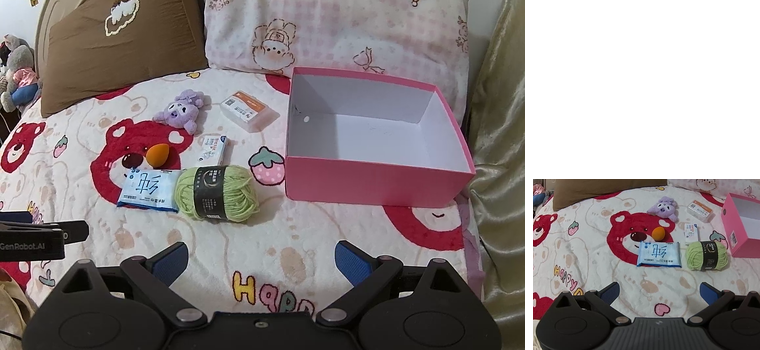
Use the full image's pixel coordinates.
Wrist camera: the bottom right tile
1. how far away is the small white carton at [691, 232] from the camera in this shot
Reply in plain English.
15.5 inches from the camera.
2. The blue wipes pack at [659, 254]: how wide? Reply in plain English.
My estimate is 2.9 inches.
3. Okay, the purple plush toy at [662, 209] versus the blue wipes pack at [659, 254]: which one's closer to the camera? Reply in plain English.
It looks like the blue wipes pack is nearer.
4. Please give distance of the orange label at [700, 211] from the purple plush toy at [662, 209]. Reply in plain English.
approx 5.4 inches
